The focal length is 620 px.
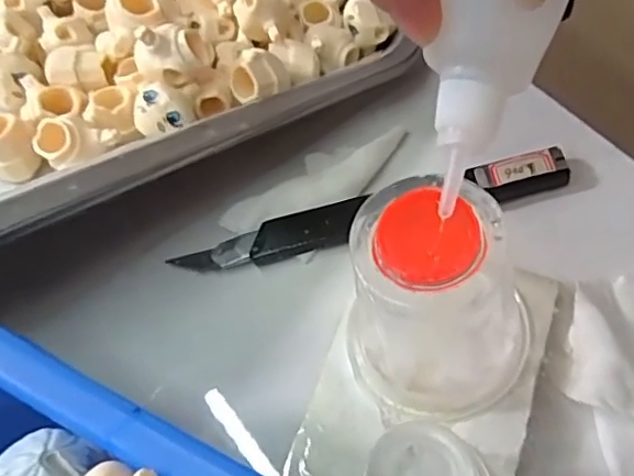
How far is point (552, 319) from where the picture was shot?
0.642ft

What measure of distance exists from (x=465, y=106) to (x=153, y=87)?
0.403 ft

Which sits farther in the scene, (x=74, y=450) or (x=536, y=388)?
(x=536, y=388)

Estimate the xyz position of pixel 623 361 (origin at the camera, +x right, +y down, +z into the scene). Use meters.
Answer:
(0.097, 0.039, 0.181)

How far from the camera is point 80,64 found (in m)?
0.246

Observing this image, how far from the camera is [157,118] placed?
0.228 metres

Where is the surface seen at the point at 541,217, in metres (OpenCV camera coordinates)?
(0.085, -0.008, 0.227)

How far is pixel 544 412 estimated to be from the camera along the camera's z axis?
0.184 meters

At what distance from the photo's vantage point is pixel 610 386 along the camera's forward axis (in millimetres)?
178

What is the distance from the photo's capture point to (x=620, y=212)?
222mm

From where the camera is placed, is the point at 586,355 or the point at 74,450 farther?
the point at 586,355

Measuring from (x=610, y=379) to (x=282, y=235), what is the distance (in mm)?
126

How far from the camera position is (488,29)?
0.472 ft

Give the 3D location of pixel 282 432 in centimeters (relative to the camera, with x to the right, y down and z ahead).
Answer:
(-1.0, 6.3, 20.2)

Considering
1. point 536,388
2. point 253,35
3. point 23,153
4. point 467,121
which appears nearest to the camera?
point 467,121

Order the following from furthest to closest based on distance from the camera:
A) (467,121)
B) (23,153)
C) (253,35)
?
(253,35), (23,153), (467,121)

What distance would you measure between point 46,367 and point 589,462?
0.155 meters

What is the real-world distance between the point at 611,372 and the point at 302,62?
0.165 meters

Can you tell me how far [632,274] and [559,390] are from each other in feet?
0.173

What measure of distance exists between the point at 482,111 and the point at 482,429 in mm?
97

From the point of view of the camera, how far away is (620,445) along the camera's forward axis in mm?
174

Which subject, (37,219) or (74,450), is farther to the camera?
(37,219)

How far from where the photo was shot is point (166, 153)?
0.218 metres
